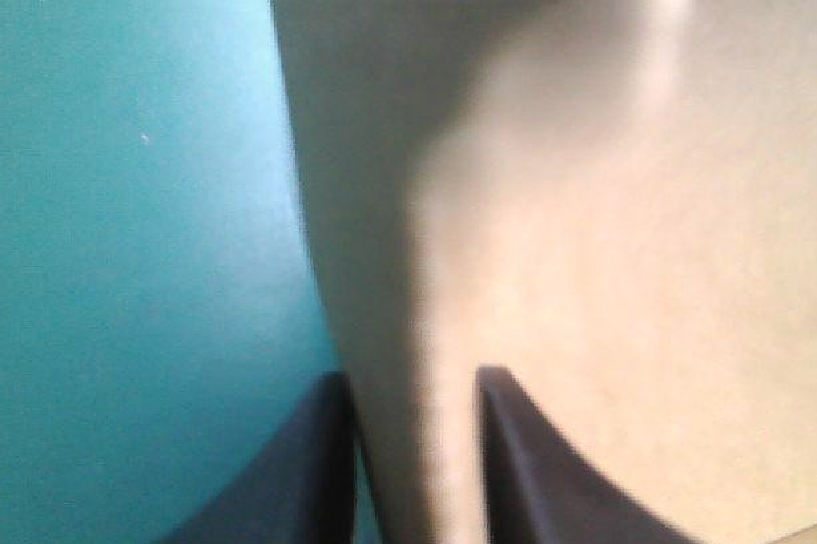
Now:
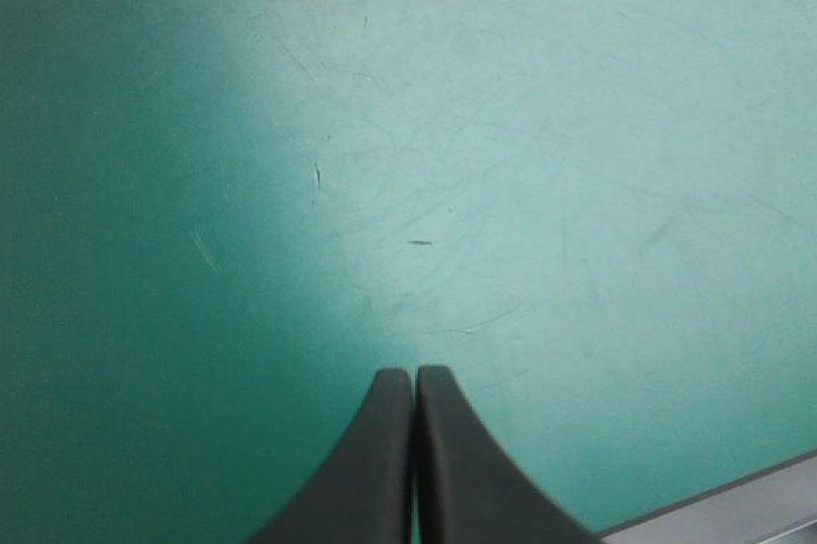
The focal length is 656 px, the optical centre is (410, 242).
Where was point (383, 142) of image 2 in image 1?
out of view
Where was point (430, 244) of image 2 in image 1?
out of view
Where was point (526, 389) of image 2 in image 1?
out of view
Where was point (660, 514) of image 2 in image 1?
out of view
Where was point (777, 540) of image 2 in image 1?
out of view
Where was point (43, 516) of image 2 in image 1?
out of view
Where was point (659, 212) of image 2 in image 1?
out of view
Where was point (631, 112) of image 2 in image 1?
out of view
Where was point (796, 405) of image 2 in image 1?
out of view
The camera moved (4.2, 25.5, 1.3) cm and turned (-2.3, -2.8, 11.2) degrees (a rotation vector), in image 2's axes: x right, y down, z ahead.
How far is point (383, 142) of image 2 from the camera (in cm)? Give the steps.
In image 1: out of view, so can't triangulate
Depth ~ 26.8 cm
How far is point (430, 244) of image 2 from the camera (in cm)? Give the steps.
In image 1: out of view, so can't triangulate
Depth ~ 26.3 cm
